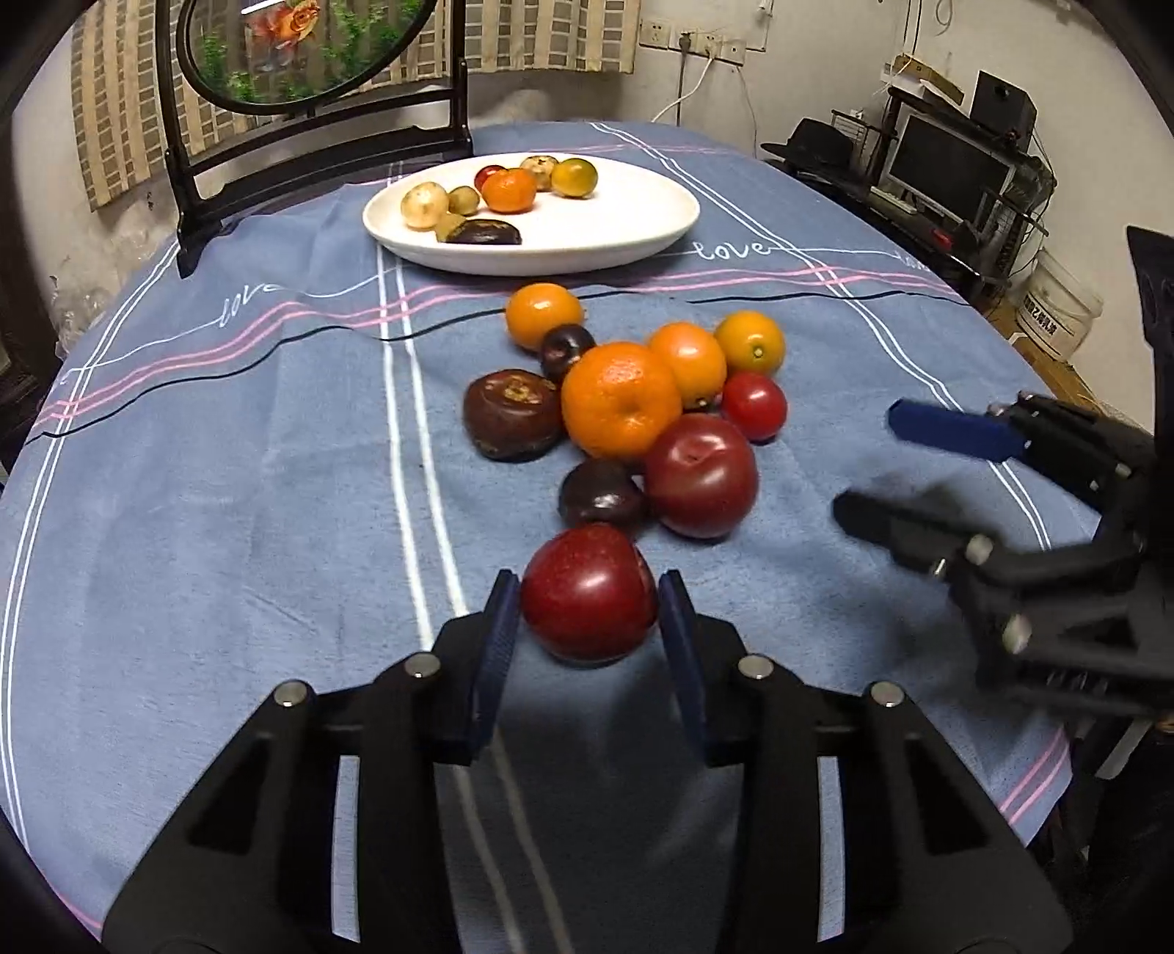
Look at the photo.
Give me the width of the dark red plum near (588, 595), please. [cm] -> About 4 centimetres, judging by the image.
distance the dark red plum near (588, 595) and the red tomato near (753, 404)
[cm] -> Roughly 12 centimetres.
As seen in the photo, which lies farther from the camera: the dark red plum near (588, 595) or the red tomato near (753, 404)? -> Looks like the red tomato.
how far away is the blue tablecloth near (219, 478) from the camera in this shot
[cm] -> I'd say 16 centimetres.
